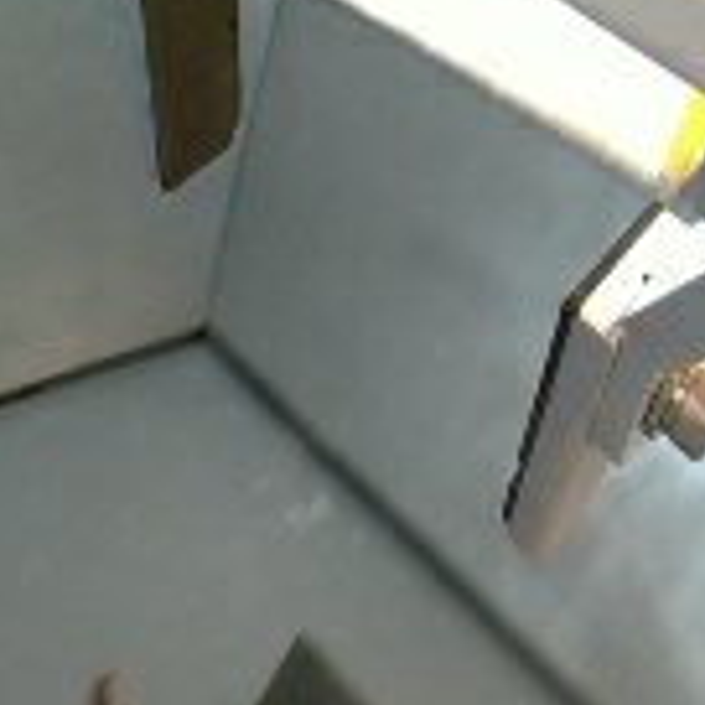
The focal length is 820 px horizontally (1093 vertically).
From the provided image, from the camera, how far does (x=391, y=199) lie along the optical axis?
0.519 meters

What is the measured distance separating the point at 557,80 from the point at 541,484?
498 millimetres

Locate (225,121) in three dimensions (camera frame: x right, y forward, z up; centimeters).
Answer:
(-2.4, 15.2, 3.2)

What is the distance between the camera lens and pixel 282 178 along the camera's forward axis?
550 mm

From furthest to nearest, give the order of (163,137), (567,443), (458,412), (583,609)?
(458,412) > (583,609) > (163,137) > (567,443)

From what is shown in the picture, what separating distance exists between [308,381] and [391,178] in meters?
0.113

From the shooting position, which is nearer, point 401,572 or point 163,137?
point 163,137

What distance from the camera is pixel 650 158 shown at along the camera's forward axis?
559mm

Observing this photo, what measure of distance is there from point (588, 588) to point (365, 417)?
0.463 ft

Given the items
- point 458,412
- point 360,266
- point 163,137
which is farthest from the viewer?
point 360,266

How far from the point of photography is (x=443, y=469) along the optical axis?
0.445 metres

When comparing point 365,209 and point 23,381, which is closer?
point 23,381

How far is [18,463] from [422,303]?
23.6 cm

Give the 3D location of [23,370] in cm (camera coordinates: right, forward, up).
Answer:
(-17.9, 43.1, -0.7)

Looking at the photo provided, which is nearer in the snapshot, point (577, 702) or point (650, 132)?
point (577, 702)

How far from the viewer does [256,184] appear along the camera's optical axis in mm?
554

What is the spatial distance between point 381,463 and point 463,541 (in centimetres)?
5.8

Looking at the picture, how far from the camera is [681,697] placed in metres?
0.373

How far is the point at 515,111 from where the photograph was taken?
519mm

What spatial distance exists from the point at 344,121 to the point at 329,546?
0.230 meters

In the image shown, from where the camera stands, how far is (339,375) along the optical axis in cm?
48.3

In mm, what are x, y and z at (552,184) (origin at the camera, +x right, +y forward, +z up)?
(115, 492, 72)

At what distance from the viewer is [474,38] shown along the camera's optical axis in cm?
60.9
